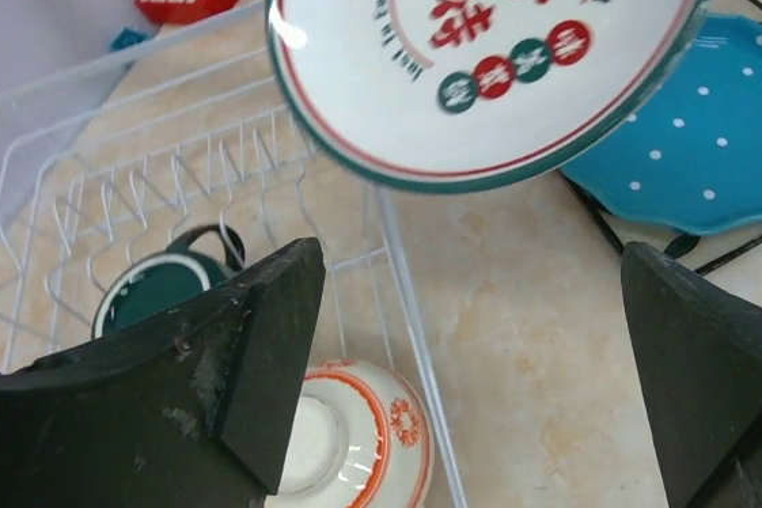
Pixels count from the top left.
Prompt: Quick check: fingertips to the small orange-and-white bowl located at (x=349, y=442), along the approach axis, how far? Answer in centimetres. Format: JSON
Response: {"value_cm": 1.1}

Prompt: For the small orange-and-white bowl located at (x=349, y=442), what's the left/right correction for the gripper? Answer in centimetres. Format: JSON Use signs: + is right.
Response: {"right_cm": -6.1}

